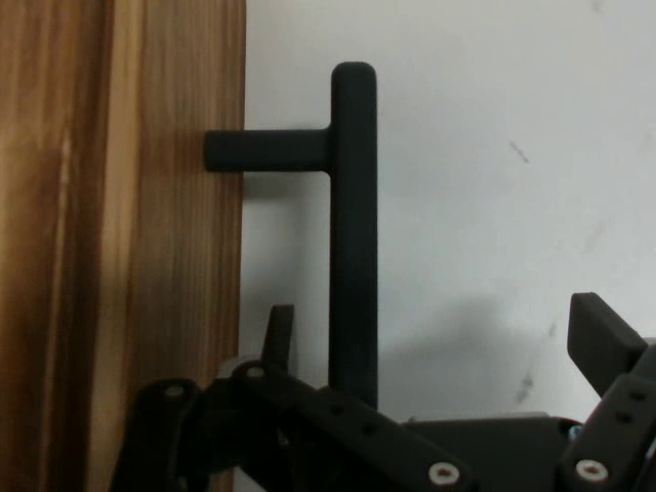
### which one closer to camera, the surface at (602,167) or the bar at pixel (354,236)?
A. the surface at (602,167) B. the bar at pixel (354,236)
B

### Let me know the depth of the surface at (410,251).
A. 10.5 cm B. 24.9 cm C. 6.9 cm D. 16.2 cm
B

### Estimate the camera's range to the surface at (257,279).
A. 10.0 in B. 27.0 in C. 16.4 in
A

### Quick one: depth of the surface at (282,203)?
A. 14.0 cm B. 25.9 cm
B

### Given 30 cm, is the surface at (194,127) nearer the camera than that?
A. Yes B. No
A

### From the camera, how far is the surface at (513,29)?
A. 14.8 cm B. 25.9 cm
B

